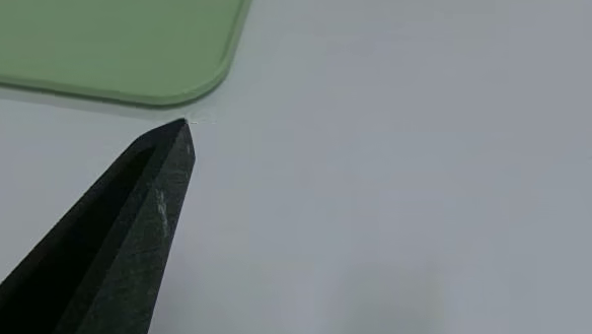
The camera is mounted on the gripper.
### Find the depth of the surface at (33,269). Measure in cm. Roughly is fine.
9

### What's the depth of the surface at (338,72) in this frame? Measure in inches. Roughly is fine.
14

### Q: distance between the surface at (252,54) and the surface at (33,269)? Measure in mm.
284

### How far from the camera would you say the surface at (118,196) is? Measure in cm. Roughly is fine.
10

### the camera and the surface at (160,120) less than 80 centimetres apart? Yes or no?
yes

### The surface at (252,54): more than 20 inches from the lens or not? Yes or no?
no

